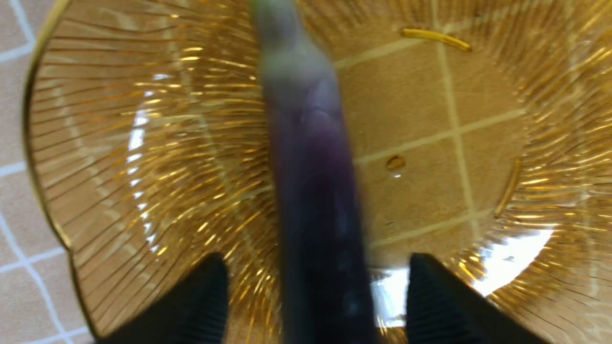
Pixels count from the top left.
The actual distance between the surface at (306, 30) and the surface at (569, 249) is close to 14.6 cm.
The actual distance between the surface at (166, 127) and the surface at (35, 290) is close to 9.9 cm.
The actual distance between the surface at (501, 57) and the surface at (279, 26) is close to 8.4 cm.
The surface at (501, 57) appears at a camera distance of 16.4 cm.
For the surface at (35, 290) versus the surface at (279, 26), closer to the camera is the surface at (279, 26).
